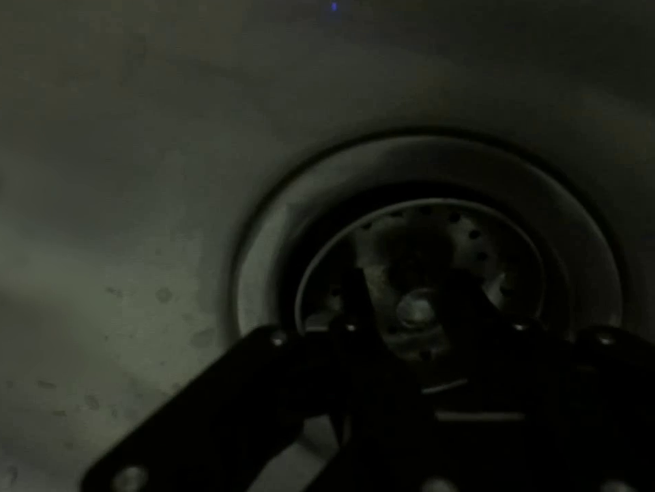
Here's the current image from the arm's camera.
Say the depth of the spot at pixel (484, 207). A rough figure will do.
Maybe 6 inches.
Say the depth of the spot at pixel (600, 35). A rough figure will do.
Maybe 5 inches.
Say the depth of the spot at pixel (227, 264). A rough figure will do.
Maybe 6 inches.
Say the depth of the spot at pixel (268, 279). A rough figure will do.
Maybe 6 inches.
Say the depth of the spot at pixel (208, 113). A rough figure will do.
Maybe 5 inches.
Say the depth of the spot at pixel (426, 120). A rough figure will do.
Maybe 5 inches.
